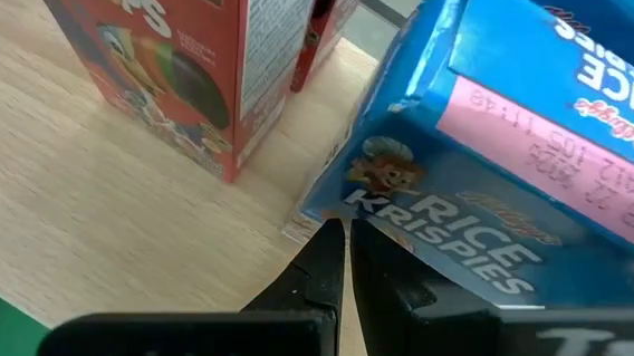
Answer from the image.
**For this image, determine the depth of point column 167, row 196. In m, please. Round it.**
0.16 m

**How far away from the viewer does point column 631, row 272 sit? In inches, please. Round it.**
3 in

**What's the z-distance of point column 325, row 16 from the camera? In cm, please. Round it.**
14 cm

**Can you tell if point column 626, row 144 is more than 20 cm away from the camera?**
nope

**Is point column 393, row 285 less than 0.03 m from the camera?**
nope

